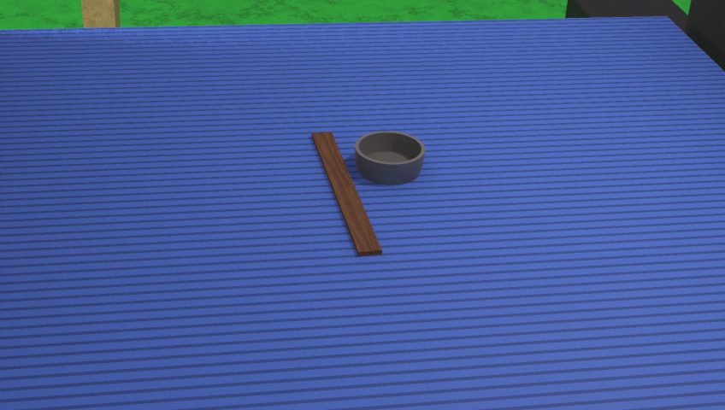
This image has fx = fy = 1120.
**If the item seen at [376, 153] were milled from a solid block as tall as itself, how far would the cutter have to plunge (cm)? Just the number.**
2.2

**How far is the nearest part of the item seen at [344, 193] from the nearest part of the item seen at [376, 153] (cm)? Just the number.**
1.0

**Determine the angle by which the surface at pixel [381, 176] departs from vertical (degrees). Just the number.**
8

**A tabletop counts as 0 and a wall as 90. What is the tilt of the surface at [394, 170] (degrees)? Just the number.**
87

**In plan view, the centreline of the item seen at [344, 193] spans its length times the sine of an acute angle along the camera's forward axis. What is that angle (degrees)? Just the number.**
77

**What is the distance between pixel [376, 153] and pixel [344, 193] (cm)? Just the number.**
9.3

